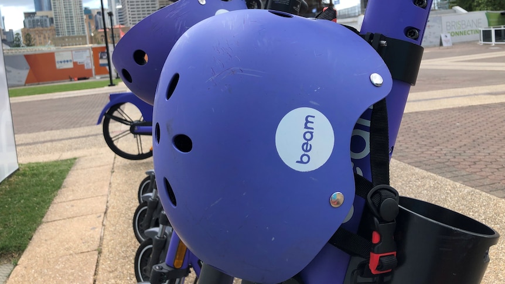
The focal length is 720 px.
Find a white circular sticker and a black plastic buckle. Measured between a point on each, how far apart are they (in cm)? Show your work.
White circular sticker: at (304, 139), depth ≈ 71.2 cm
Black plastic buckle: at (383, 230), depth ≈ 72.6 cm
Difference in the image plane ≈ 12.2 cm
Depth difference = 72.6 - 71.2 = 1.4 cm
Total distance = sqrt(difference in the image plane^2 + depth difference^2) = sqrt(12.2^2 + 1.4^2) = 12.3 cm
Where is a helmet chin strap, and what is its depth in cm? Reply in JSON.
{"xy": [375, 204], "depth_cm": 72.6}
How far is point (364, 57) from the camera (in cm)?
72.3
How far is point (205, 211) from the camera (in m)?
0.719
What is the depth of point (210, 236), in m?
0.722
